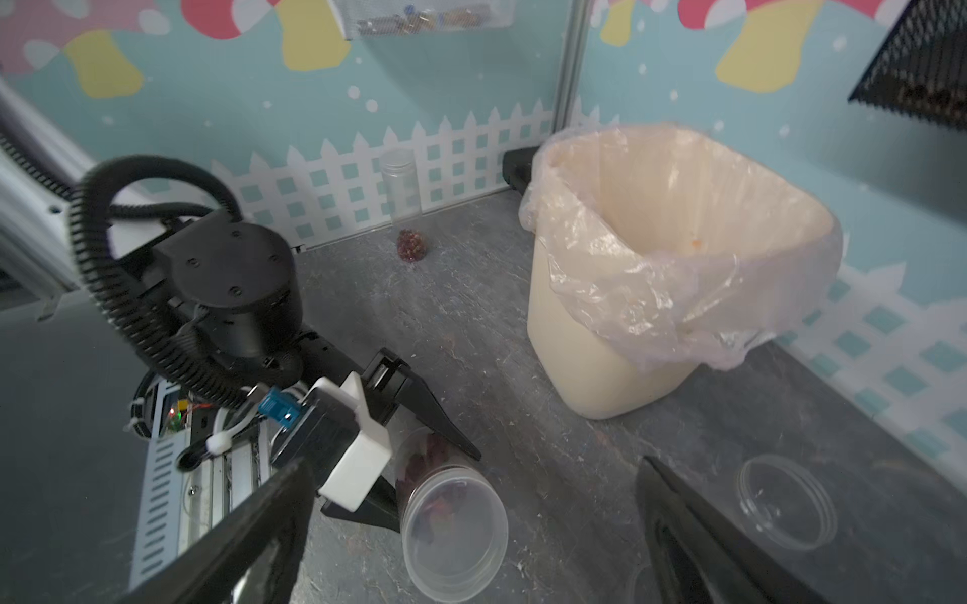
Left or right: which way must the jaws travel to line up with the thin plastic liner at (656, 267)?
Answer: right
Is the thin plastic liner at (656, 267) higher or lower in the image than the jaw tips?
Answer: higher
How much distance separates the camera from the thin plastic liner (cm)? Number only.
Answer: 23.3
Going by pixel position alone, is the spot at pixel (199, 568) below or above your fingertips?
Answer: below
